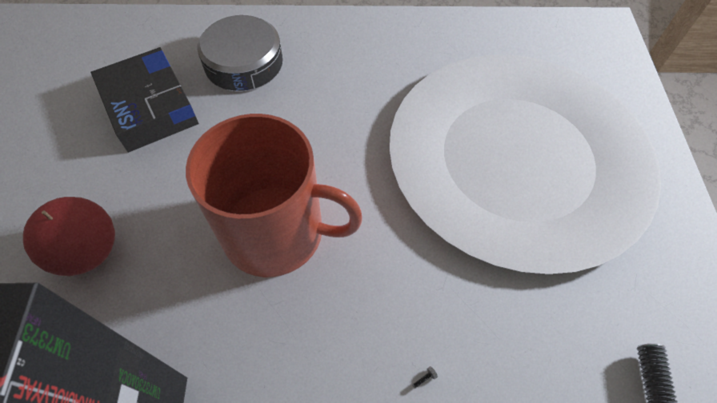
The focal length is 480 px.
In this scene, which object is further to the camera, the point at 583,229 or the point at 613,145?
the point at 613,145

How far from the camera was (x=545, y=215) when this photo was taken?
1.425 ft

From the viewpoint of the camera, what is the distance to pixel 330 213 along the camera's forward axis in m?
0.439

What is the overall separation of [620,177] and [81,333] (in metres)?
0.441

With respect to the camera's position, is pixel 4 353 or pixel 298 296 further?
pixel 298 296

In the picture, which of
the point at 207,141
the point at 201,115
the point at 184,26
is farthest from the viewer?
the point at 184,26

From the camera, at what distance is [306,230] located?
374 millimetres

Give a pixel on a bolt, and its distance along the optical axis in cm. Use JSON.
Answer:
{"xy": [426, 377], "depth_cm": 36.2}

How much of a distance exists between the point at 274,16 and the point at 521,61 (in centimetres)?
28.6

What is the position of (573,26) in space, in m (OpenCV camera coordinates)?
(0.251, -0.204, 0.566)

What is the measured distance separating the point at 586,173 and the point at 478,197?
0.109 m

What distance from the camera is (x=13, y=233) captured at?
0.426m

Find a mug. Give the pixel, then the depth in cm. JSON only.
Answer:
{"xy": [260, 181], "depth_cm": 43.5}

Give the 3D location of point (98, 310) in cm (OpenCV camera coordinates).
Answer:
(-21.1, 8.8, 39.2)

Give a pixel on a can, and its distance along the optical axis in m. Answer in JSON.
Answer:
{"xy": [240, 53], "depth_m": 0.491}

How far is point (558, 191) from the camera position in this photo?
17.61 inches

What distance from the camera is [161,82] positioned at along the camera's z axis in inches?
18.80

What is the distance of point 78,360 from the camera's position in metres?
0.220

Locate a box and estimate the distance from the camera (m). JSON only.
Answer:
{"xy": [143, 99], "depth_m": 0.466}

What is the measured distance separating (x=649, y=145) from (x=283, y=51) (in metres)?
0.387

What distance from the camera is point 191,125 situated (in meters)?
0.484
